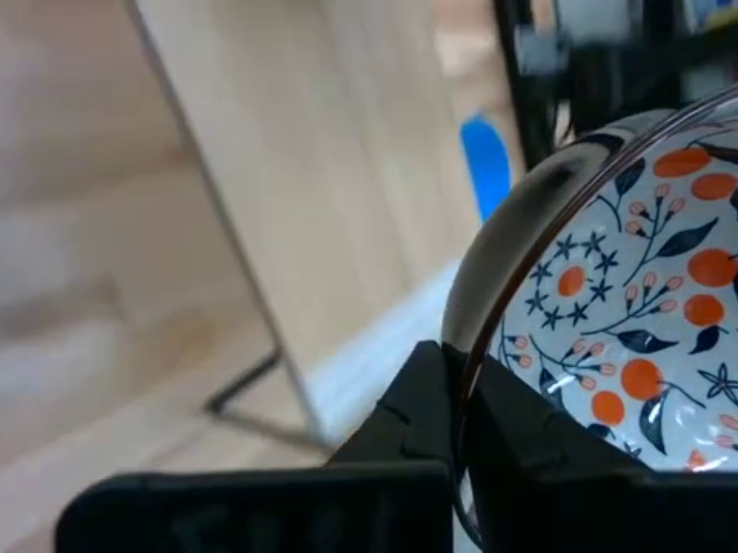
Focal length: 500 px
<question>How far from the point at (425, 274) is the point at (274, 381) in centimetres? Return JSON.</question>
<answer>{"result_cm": 17.5}</answer>
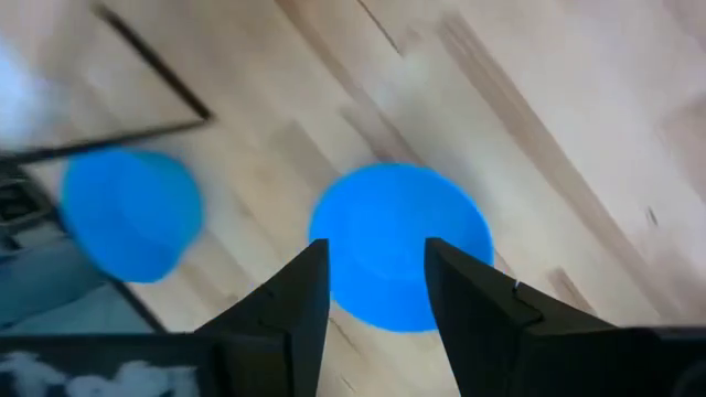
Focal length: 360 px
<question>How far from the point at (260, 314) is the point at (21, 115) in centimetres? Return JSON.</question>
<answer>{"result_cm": 44.2}</answer>
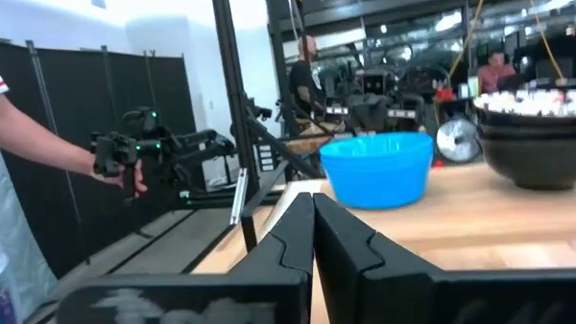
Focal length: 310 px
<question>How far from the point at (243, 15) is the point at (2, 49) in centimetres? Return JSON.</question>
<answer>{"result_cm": 209.1}</answer>
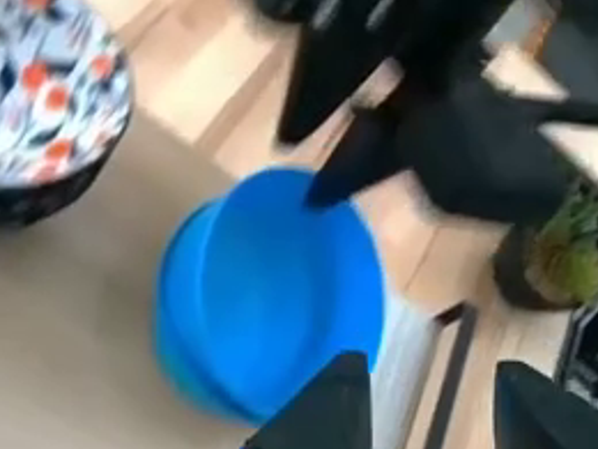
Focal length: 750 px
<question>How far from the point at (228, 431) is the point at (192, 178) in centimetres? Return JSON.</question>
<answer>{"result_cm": 14.0}</answer>
